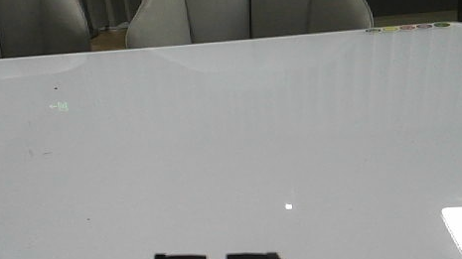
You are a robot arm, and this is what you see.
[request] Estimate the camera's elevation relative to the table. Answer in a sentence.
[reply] It's 25.4 cm up.
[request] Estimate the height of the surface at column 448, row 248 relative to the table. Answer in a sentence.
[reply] It's 0.0 cm up.
